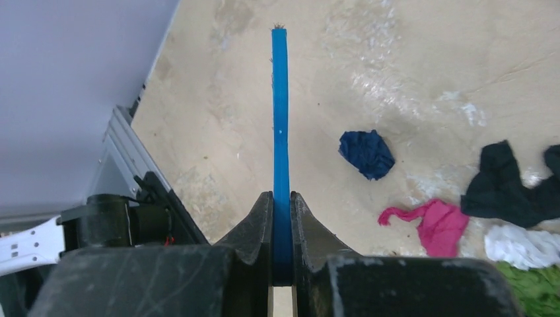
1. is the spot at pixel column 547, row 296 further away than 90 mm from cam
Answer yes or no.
Yes.
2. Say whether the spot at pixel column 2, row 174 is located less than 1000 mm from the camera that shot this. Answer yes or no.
Yes.
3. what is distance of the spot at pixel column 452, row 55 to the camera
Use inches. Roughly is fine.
Its depth is about 10 in.
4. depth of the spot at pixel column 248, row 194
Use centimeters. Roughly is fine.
Roughly 40 cm.
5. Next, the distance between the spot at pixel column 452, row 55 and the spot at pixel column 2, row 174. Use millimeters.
It's about 771 mm.
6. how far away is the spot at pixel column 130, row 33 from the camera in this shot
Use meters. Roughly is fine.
0.54 m or so.
